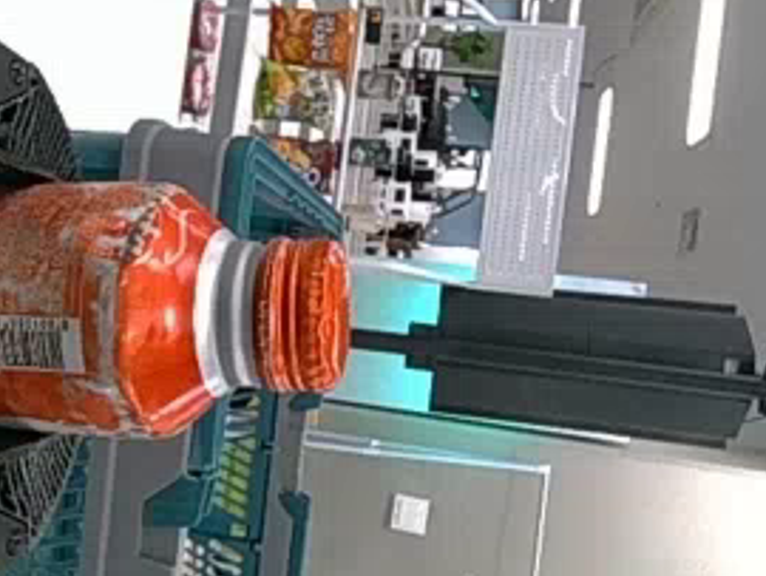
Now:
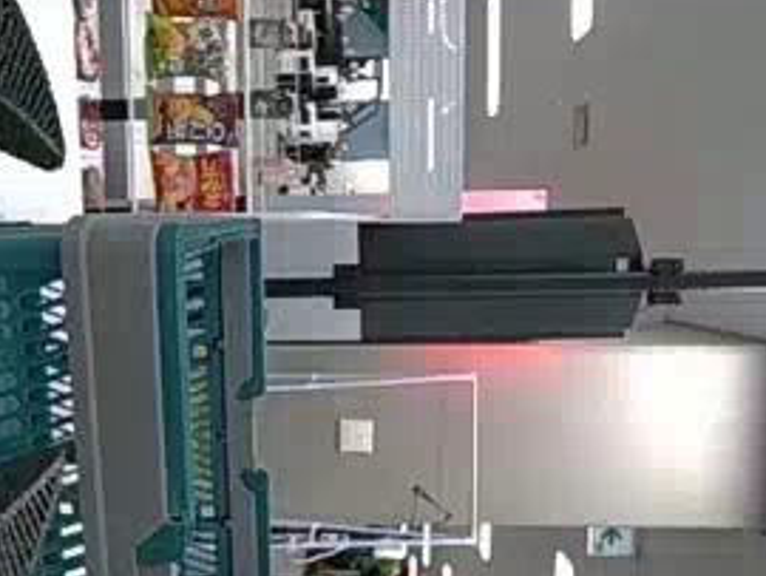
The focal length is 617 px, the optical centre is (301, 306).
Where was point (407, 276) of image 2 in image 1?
[487, 344]
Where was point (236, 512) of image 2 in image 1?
[269, 535]
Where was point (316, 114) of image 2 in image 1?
[411, 194]
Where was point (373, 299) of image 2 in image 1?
[447, 364]
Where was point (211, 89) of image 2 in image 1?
[313, 136]
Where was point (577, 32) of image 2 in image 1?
[692, 137]
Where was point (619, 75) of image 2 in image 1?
[737, 183]
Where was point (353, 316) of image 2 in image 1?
[424, 379]
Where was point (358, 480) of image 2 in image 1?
[405, 564]
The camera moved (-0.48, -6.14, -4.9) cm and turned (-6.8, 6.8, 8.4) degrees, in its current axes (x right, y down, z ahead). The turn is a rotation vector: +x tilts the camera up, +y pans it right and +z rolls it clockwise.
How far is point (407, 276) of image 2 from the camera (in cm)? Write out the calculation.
Match in image 1: (487, 344)
Lens distortion: small
Corrected for the turn = (487, 344) rotated by (6.8, -6.8, -8.4) degrees = (408, 249)
Parallax in y = 249 − 276 = -27 px
Pixels from centre = 249 − 306 = -57 px
Depth = (focal length × move down − pixels from centre × move ahead) / parallax = (617 × (-6.14) − (-57) × (-4.9)) / (-27) = (-3788.38 − 279.3) / (-27) = -4067.68 / (-27) = 150.7 cm
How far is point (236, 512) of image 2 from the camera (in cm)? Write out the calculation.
Match in image 1: (269, 535)
Lens distortion: small
Corrected for the turn = (269, 535) rotated by (6.8, -6.8, -8.4) degrees = (225, 464)
Parallax in y = 464 − 512 = -48 px
Pixels from centre = 464 − 306 = 158 px
Depth = (focal length × move down − pixels from centre × move ahead) / parallax = (617 × (-6.14) − 158 × (-4.9)) / (-48) = (-3788.38 − (-774.2)) / (-48) = -3014.18 / (-48) = 62.8 cm
